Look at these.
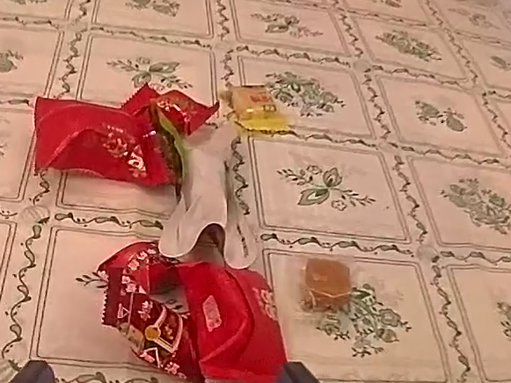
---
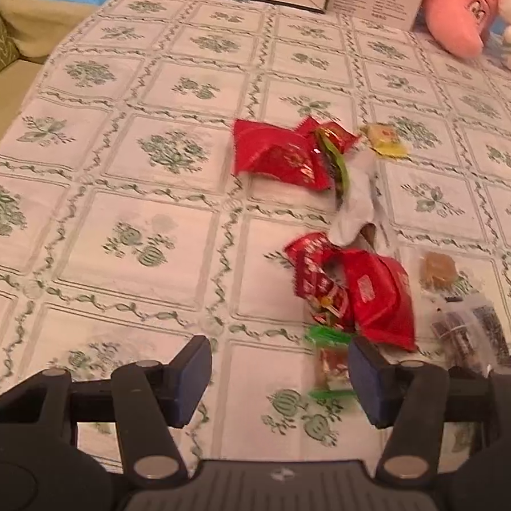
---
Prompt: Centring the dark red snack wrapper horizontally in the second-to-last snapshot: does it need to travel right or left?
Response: right

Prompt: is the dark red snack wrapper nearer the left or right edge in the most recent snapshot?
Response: right

